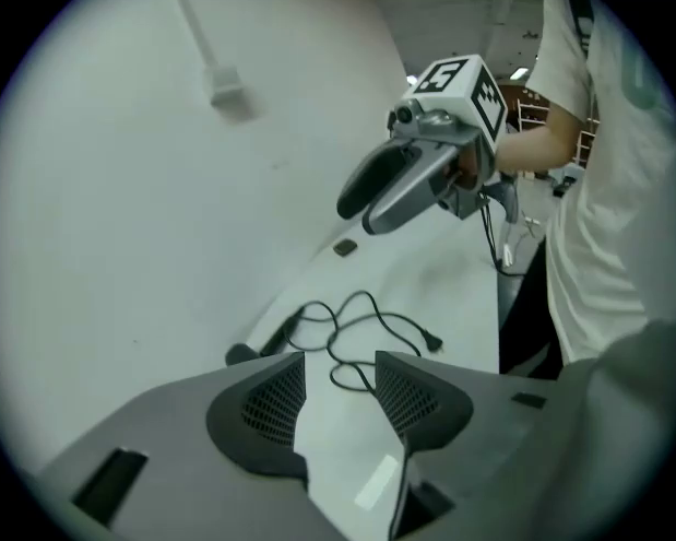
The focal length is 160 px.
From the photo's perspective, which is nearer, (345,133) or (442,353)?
(442,353)

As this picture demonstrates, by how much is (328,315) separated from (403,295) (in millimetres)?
180

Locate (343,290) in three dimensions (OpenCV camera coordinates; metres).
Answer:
(0.014, 0.051, 0.422)

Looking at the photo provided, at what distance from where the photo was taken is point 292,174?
0.474 metres

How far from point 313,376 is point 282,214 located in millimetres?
439

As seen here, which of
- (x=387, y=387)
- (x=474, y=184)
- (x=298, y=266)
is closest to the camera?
(x=387, y=387)

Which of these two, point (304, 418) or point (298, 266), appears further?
point (298, 266)

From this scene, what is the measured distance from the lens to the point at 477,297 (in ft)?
0.882

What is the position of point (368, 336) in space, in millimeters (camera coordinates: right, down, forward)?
(61, 131, 313)

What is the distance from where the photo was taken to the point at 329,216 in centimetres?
62.7

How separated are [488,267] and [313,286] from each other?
0.457 meters

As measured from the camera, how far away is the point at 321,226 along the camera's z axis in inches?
23.80

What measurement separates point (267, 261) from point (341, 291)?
0.232 m

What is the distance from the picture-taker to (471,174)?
0.118 m

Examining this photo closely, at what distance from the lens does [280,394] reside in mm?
63

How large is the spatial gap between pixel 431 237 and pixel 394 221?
1.328 ft

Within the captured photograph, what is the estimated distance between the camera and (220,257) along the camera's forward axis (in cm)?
35.7

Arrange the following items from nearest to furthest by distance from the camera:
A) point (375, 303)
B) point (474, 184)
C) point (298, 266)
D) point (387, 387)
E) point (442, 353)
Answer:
1. point (387, 387)
2. point (474, 184)
3. point (442, 353)
4. point (375, 303)
5. point (298, 266)

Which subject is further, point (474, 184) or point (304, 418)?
point (304, 418)

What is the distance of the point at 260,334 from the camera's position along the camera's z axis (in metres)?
0.409

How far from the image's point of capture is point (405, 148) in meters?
0.140

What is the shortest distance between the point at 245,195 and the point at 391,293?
440mm

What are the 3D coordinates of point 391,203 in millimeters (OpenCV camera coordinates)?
(37, -47, 108)
